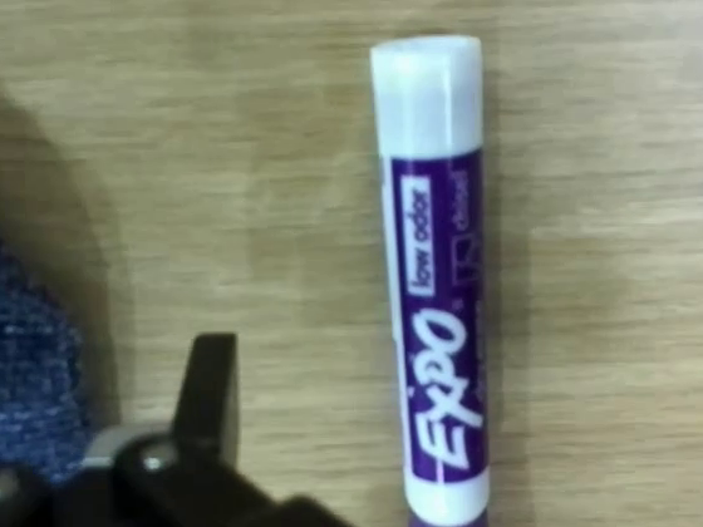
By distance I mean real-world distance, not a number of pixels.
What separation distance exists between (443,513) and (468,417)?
0.071 ft

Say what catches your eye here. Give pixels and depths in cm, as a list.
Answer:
- white-and-purple cylindrical plastic marker (437,306): 16.3 cm

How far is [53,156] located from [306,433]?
75 millimetres

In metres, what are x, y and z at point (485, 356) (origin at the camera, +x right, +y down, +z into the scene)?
(0.025, 0.017, 0.172)

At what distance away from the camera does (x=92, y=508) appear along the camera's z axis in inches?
4.41

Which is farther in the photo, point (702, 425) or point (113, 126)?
point (702, 425)

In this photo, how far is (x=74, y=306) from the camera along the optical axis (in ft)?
0.573

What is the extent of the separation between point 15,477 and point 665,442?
0.139m

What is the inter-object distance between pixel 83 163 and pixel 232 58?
0.033 m

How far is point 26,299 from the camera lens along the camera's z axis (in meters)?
0.158

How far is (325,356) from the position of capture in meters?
0.183

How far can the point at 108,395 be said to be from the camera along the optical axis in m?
0.182

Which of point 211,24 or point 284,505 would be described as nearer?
point 284,505

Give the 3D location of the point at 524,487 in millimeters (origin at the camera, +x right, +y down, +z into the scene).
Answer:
(36, 48, 198)

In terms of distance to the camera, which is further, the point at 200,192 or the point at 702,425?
the point at 702,425

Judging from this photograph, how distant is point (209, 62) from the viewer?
6.35 inches

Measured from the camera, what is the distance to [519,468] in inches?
7.73

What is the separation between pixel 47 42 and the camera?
0.517 feet
